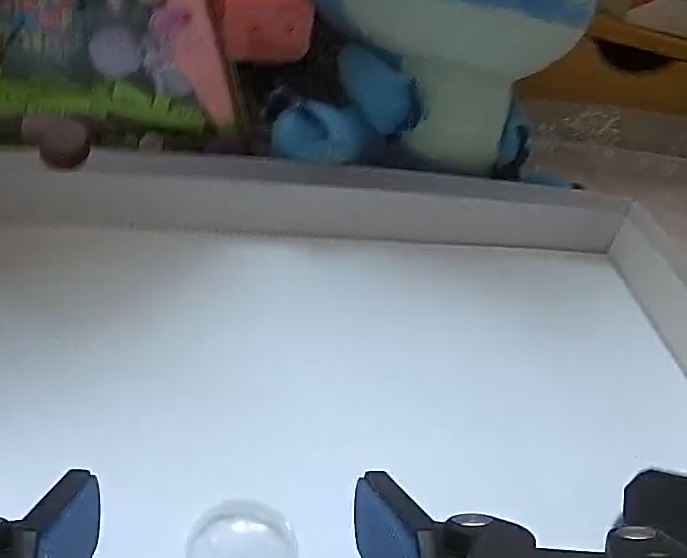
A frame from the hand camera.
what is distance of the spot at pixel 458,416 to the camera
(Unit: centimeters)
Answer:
25.3 cm
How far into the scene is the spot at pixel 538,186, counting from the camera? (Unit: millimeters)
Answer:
334 mm
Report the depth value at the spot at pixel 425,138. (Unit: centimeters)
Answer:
32.5 cm
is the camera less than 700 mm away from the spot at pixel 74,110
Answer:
yes
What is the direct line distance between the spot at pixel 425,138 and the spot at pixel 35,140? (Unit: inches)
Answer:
6.5 in
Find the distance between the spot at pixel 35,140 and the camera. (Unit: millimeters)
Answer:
280 mm
